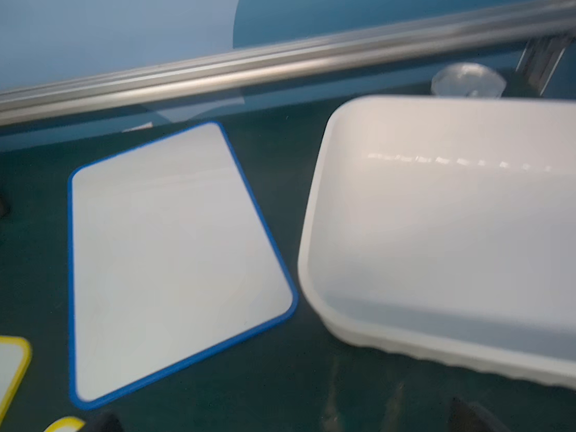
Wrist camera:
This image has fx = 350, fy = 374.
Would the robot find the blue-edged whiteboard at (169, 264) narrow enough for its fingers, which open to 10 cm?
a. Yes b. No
b
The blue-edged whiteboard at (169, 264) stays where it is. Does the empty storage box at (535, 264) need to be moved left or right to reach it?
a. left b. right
a
